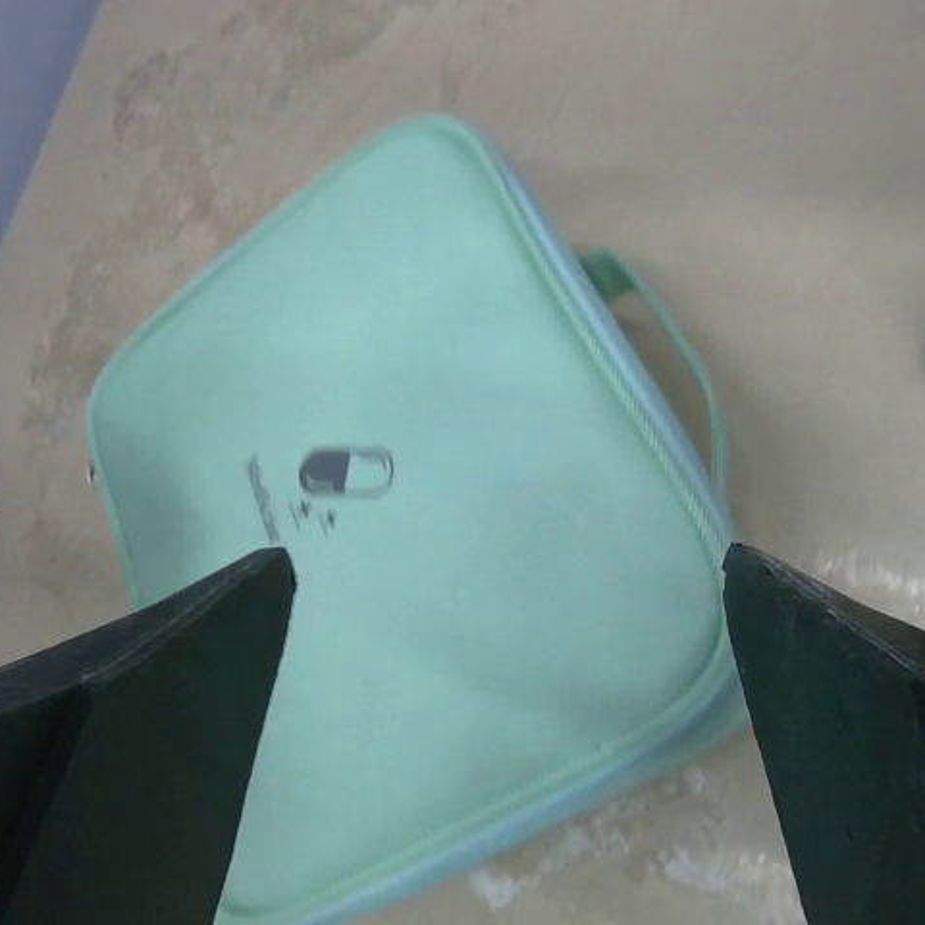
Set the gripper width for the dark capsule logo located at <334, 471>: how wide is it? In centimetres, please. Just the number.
1.7
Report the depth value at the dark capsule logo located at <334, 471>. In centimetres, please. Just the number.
27.1
